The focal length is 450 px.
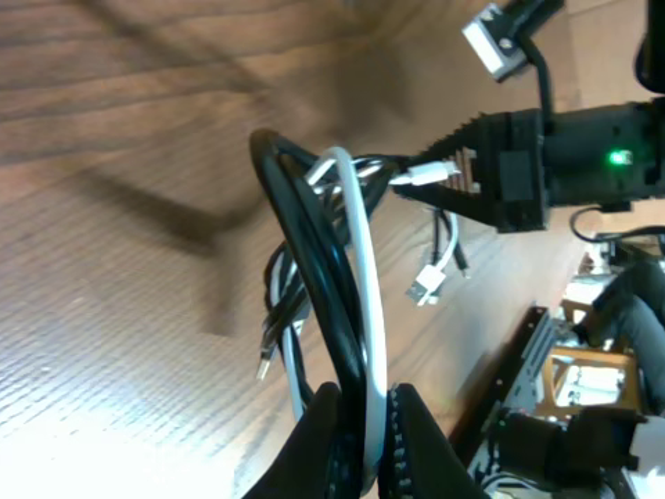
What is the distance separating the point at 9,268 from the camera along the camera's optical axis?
20.6cm

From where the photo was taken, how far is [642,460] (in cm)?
35.1

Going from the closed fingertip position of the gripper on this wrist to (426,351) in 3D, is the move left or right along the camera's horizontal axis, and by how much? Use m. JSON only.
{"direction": "right", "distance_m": 0.083}

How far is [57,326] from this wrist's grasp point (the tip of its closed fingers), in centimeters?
18.2

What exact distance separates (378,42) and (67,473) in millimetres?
358

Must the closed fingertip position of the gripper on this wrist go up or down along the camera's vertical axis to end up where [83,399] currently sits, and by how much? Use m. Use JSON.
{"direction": "down", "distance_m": 0.039}

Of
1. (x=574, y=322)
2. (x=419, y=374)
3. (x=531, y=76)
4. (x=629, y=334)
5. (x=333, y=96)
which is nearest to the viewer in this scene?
(x=333, y=96)

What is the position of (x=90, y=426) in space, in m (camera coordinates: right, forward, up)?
(-0.117, 0.228, -0.086)

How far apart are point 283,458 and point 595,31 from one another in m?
0.859

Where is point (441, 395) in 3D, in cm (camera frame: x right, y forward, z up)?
(11.0, 44.7, -14.8)

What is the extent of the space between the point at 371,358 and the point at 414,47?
389 mm

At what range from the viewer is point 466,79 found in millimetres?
473

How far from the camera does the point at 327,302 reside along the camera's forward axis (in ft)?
0.295

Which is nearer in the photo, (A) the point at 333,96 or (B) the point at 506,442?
(A) the point at 333,96

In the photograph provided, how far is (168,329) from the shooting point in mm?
254

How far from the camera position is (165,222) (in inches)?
9.93

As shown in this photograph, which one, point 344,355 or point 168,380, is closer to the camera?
point 344,355

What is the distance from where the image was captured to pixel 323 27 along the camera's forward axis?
330 mm

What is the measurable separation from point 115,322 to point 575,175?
0.841 feet

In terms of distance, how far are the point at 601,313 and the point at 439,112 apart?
171.4 centimetres

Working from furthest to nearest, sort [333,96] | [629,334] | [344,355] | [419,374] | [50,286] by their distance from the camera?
[629,334] → [419,374] → [333,96] → [50,286] → [344,355]

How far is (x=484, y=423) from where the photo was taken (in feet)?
1.541

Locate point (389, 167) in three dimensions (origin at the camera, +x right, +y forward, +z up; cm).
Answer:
(3.8, 29.1, 5.4)

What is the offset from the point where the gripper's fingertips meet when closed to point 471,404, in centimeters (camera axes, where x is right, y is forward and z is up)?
(14.9, 39.6, -13.9)

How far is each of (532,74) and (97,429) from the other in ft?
2.085

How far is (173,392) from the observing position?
257mm

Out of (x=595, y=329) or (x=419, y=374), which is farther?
(x=595, y=329)
